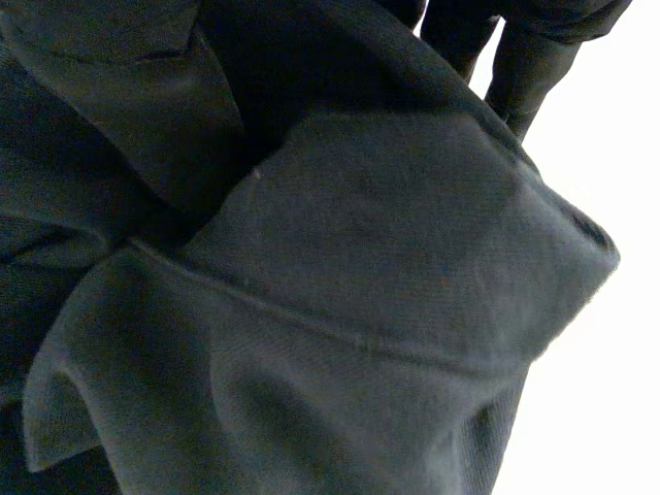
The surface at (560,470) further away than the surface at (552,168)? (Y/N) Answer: N
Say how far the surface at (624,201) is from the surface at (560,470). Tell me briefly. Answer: Somewhere around 0.38 meters.
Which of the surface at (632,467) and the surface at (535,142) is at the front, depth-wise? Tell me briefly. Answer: The surface at (632,467) is closer.
